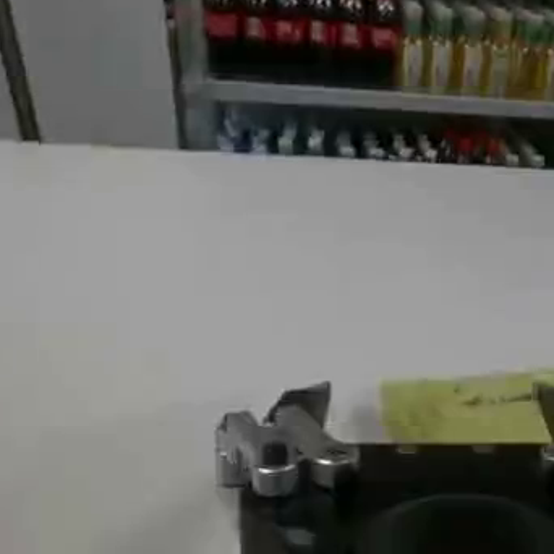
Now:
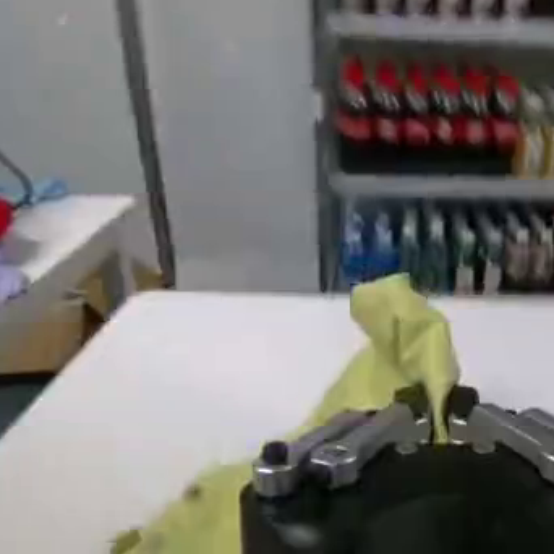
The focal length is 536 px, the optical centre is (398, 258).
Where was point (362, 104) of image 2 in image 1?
[229, 0]
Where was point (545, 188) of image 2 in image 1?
[425, 99]
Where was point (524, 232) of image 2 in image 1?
[408, 150]
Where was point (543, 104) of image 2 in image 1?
[422, 10]
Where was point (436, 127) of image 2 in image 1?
[309, 29]
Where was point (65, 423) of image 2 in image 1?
out of view
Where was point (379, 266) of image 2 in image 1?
hidden
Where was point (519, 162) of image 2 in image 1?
[398, 71]
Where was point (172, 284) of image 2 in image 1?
hidden
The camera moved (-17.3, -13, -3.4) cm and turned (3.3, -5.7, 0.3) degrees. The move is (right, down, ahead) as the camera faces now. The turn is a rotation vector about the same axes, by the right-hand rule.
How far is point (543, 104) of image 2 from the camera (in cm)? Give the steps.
In image 1: (422, 10)
Lens distortion: small
Corrected for the turn = (422, 10) rotated by (-3.3, 5.7, -0.3) degrees = (473, 44)
Disparity in x = 473 - 543 = -70 px
Pixels from centre = 473 - 398 = 75 px
Depth = (focal length · move right - pixels from centre · move ahead) / disparity = (536 · (-17.3) - 75 · (-3.4)) / (-70) = (-9272.8 - (-255)) / (-70) = -9017.8 / (-70) = 128.8 cm
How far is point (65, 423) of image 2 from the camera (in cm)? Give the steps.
In image 1: out of view, so can't triangulate
Depth ≈ 45.1 cm
